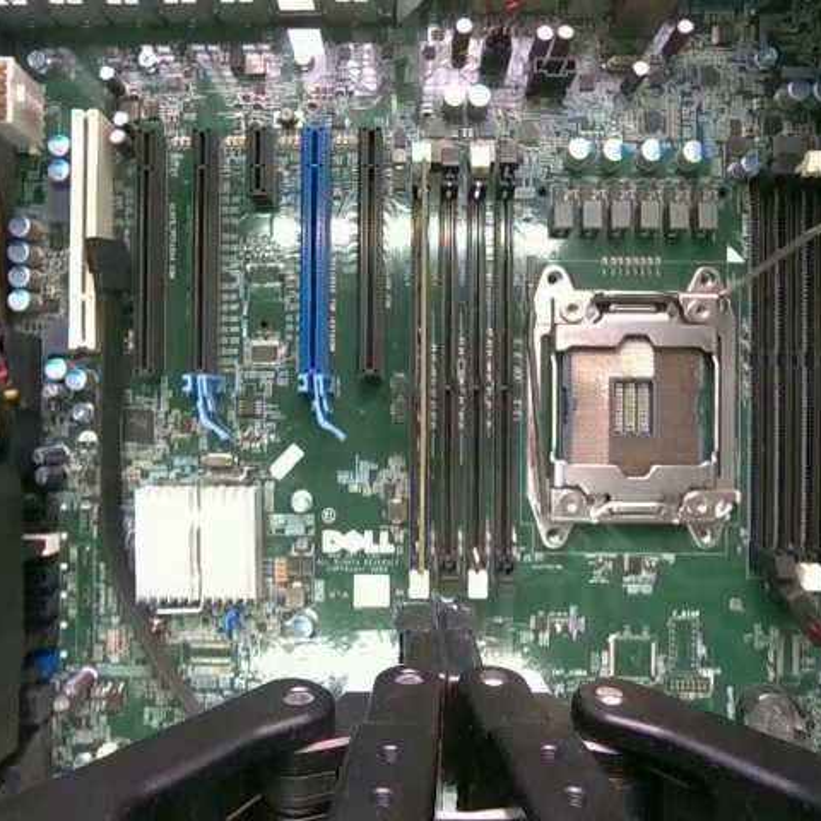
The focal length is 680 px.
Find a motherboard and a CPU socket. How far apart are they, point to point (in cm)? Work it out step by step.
Motherboard: at (447, 358), depth ≈ 24.8 cm
CPU socket: at (633, 368), depth ≈ 24.6 cm
Offset across the image ≈ 6.8 cm
Depth offset = 24.8 − 24.6 = 0.2 cm
Straight-line distance = √(offset across the image² + depth offset²) = √(6.8² + 0.2²) = 6.8 cm
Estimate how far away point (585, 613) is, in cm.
24.9
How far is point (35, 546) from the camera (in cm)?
24.1
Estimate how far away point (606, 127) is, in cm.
24.9
